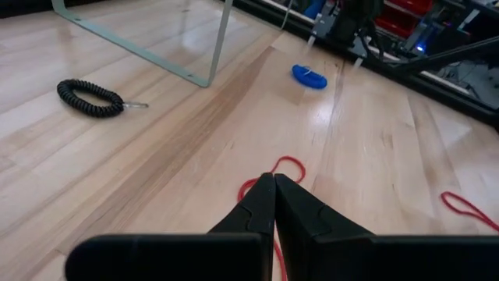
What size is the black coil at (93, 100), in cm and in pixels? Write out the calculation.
True size ≈ 6.0 cm
Endpoints: (57, 85), (120, 111)
Size in the image = √((120 - 57)² + (111 - 85)²) = 68 px
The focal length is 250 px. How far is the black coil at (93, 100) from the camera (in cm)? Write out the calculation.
Distance from the camera = focal length × true size / size in the image = 250 × 6.0 / 68 = 22.1 cm
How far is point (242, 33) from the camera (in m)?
0.461
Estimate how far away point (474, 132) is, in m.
0.461
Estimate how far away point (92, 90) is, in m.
0.236
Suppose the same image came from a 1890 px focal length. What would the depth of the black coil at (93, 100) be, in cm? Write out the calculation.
Distance from the camera = focal length × true size / size in the image = 1890 × 6.0 / 68 = 166.8 cm
